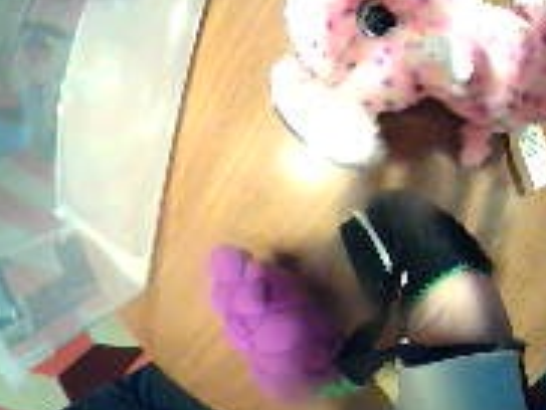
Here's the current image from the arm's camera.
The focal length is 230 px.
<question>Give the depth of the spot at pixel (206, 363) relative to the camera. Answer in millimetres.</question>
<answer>240 millimetres</answer>
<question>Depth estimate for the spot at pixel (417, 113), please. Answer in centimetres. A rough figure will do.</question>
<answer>13 centimetres</answer>
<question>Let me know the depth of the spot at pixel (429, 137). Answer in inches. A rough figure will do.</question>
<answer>5 inches</answer>
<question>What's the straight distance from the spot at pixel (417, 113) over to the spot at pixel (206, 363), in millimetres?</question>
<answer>318 millimetres</answer>
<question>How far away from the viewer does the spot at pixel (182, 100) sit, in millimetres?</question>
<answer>182 millimetres</answer>
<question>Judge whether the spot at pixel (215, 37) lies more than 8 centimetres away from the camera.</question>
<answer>yep</answer>
